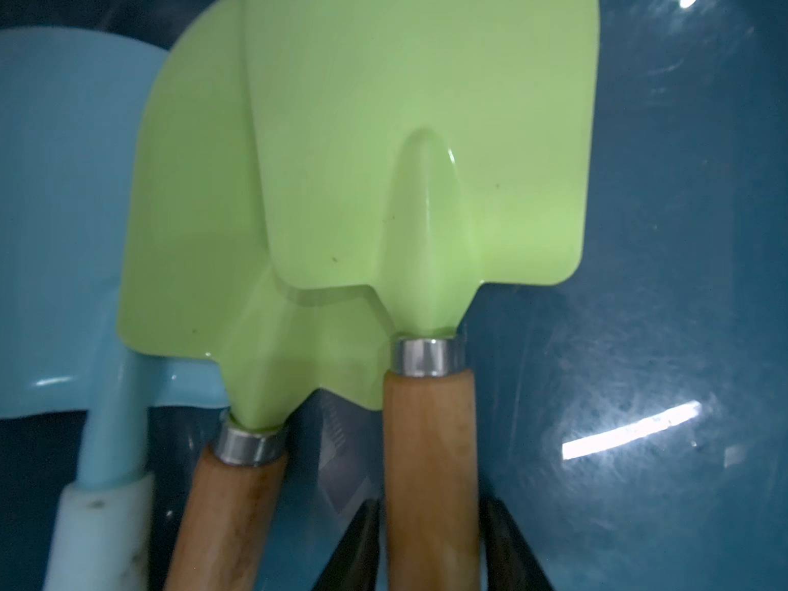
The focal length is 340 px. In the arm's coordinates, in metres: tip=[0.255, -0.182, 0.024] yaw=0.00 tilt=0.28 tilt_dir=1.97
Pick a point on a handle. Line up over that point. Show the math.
Handle: pixel (430, 475)
Spot straight below the gripper: (438, 489)
Gap right in the image ≈ 0.000 m
Gap up in the image ≈ 0.018 m
Image right, in the arm's axes = (cos(yaw), sin(yaw)) = (cos(0.00), sin(0.00)) = (1.000, 0.000)
Image up, in the arm's axes = (-sin(yaw), cos(yaw)) = (0.000, 1.000)
Move = gap right · image right + gap up · image up = 0.000 · (1.000, 0.000) + 0.018 · (0.000, 1.000) = (0.000, 0.018) m
New position = tip + move = (0.255, -0.182) + (0.000, 0.018) = (0.255, -0.164) m
Length of the move = √(0.000² + 0.018²) = 0.018 m
Lined up before moving (within 0.02 m)? 0.018 < 0.02, so yes
